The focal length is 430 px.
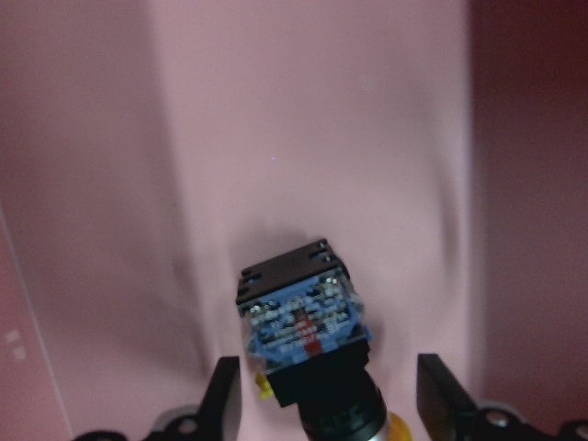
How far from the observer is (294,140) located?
139 millimetres

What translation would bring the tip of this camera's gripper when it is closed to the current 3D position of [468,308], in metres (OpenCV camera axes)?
(0.053, -0.025, 0.001)

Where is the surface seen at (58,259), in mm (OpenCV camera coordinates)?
(-78, 12, 141)

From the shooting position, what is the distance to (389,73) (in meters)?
0.136

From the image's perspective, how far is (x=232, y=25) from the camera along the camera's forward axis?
0.128m

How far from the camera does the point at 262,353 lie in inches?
5.00

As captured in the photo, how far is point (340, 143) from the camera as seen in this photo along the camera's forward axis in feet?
0.461

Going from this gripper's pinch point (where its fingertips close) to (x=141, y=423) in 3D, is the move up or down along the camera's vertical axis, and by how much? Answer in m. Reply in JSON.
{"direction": "down", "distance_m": 0.018}

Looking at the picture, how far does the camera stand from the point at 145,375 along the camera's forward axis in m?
0.156

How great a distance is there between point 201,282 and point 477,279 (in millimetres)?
101

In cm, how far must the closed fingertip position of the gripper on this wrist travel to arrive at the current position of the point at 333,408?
2.7

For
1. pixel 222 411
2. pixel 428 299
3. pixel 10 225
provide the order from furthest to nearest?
pixel 428 299 → pixel 10 225 → pixel 222 411

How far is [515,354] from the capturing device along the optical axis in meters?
0.169

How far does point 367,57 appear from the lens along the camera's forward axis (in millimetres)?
134

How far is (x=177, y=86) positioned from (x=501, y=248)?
0.125 meters

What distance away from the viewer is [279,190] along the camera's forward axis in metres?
0.143

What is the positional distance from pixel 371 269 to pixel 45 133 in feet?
0.378

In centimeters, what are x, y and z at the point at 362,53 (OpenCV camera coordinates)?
(2.1, -5.3, 13.3)

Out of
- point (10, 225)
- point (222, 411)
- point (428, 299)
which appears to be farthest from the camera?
point (428, 299)

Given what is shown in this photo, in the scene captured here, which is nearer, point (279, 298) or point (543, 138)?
point (279, 298)

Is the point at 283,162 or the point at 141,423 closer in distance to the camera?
the point at 283,162

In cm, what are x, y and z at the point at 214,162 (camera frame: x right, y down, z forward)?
(-2.6, -1.9, 13.8)

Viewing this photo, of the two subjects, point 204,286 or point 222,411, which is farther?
point 204,286

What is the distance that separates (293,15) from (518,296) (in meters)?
0.129

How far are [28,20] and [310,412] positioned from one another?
14.5 centimetres

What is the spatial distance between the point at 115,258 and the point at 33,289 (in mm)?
30

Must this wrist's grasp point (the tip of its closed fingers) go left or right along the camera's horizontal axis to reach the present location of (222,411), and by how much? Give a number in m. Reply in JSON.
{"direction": "left", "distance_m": 0.032}
